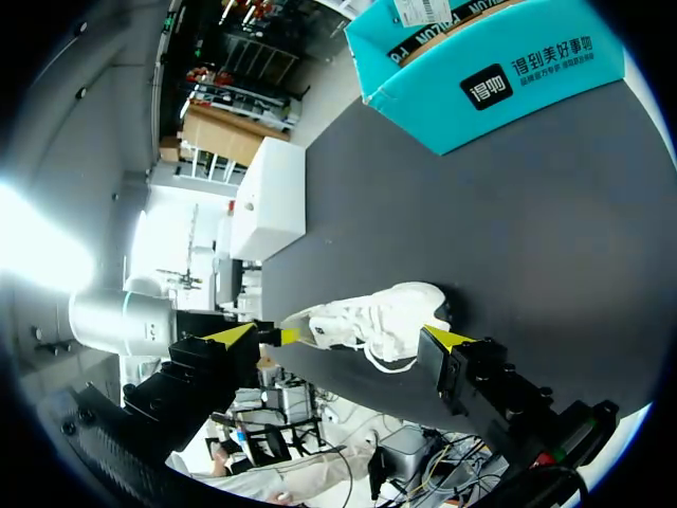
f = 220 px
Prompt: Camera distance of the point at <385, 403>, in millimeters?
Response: 317 millimeters.

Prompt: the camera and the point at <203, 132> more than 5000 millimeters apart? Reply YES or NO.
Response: NO.

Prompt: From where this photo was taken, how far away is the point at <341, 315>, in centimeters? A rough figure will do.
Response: 30 centimeters.

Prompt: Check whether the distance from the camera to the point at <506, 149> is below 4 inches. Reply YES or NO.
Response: NO.

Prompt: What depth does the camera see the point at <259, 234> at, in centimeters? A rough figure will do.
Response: 57 centimeters.

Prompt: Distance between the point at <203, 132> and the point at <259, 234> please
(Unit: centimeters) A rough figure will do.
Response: 334 centimeters.

